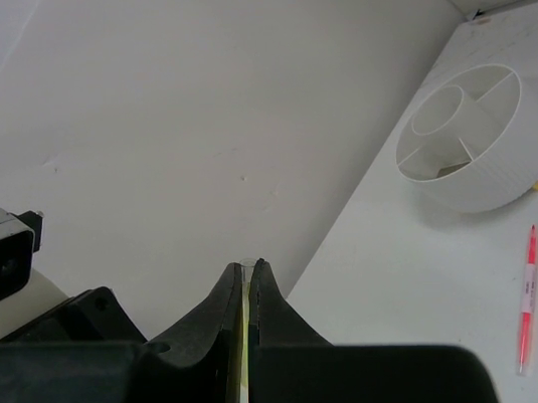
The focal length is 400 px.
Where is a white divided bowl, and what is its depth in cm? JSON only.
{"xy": [479, 142], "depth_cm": 40.0}
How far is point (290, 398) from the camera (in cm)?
3.1
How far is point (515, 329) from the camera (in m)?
0.359
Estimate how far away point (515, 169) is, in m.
0.379
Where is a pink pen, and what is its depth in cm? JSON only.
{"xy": [528, 301], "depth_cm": 35.6}
